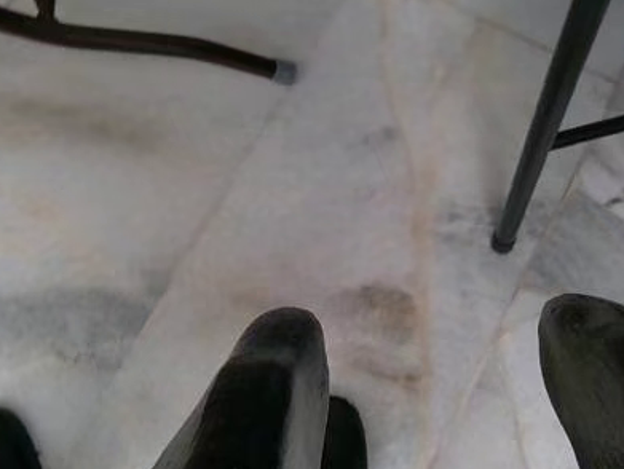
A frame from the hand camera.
distance from camera to the spot at x=387, y=42:
71 cm
sensor-to-spot at x=329, y=315 distance:
66 cm
direct distance the spot at x=329, y=315–the spot at x=10, y=184:
36 cm
the spot at x=304, y=337 distance to camera:
9 cm
the spot at x=493, y=171 depth:
67 cm
the spot at x=74, y=439 z distance from camera:
66 cm
